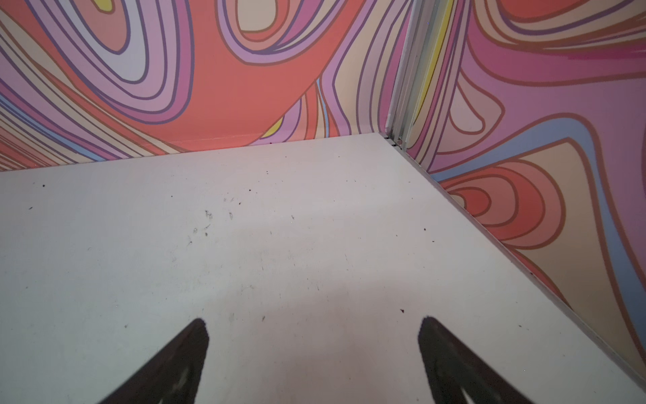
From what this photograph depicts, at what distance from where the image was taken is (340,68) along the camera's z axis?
40.1 centimetres

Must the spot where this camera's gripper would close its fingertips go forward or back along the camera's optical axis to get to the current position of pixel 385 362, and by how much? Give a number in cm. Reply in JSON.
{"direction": "forward", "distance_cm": 7.1}

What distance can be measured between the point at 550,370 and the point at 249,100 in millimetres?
459

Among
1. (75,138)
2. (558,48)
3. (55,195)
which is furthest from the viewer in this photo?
(75,138)

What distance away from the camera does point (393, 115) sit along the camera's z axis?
1.505 feet

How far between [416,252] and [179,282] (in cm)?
23.6

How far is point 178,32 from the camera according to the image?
1.067 feet

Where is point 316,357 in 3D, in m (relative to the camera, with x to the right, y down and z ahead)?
(0.002, 0.109, 0.167)

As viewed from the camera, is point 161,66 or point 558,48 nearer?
point 558,48

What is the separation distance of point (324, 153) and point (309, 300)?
0.249m

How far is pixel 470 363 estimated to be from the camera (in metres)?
0.067

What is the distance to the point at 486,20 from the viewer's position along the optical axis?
10.92 inches

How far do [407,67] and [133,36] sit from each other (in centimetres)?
43.1

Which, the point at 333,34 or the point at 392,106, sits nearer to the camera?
the point at 333,34

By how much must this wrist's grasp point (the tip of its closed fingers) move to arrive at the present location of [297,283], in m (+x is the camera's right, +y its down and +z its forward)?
(-0.013, 0.022, 0.116)

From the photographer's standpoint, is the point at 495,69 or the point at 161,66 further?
the point at 161,66

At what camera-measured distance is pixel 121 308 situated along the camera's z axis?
0.628ft

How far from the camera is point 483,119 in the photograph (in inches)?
11.57

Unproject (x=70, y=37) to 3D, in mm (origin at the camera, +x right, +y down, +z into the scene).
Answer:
(-323, -204, 301)

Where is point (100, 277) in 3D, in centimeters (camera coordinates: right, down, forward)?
(-20.0, 6.8, 21.3)

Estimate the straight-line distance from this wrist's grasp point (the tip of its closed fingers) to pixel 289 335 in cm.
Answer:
9.9

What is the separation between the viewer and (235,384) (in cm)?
15.5

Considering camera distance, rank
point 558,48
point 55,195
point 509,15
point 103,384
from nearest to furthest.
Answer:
1. point 103,384
2. point 558,48
3. point 509,15
4. point 55,195

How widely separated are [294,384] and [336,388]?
0.095ft

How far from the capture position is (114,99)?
1.145 ft

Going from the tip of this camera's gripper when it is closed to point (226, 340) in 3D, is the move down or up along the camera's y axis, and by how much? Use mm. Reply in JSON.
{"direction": "down", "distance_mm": 51}

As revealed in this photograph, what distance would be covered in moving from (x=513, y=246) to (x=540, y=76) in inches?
7.05
